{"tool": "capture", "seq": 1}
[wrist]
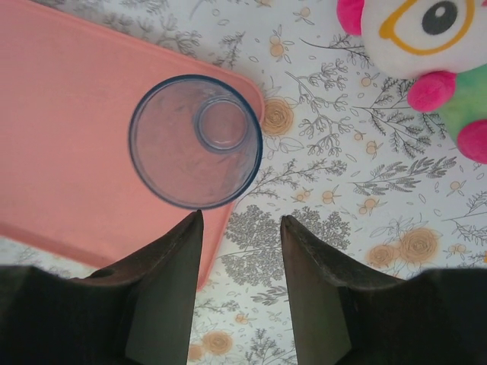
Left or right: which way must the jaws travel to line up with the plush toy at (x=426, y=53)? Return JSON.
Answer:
{"value": "right"}
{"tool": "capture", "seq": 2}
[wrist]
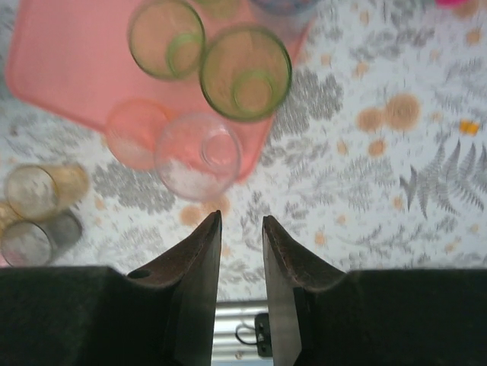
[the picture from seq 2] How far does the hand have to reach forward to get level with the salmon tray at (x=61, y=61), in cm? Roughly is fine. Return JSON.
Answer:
{"value_cm": 32}
